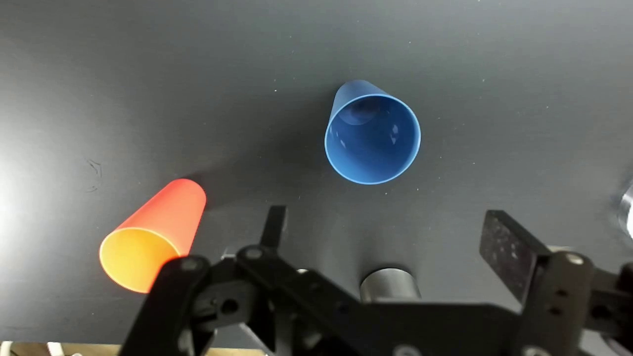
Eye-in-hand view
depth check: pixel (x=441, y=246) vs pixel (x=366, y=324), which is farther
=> pixel (x=441, y=246)
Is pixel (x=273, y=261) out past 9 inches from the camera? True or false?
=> false
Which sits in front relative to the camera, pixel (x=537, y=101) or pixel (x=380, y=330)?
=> pixel (x=380, y=330)
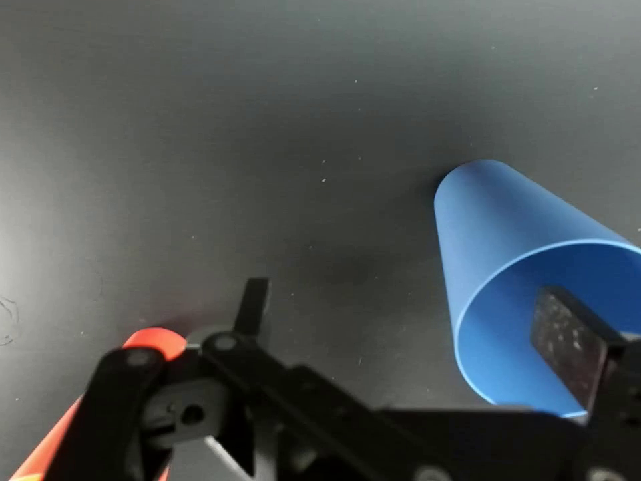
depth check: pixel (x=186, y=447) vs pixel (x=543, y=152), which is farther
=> pixel (x=186, y=447)
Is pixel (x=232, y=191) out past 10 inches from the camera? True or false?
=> true
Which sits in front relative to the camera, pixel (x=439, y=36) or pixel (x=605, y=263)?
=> pixel (x=605, y=263)
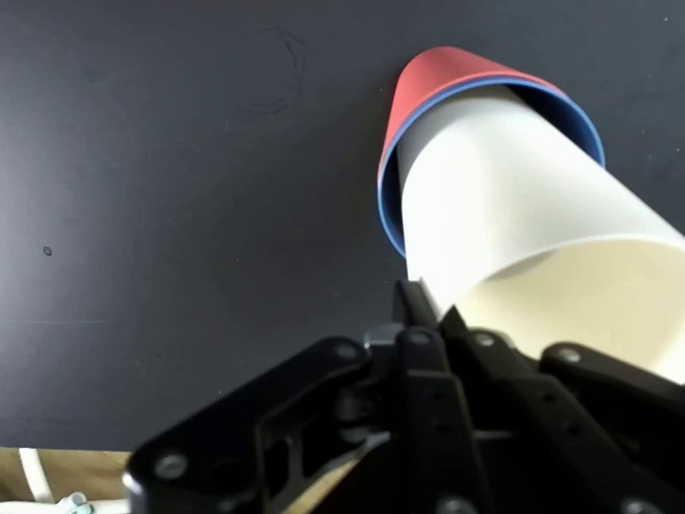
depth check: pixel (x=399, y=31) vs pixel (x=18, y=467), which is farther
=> pixel (x=18, y=467)
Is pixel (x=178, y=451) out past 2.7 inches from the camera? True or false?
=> true
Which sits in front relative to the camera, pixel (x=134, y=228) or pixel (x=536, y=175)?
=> pixel (x=536, y=175)
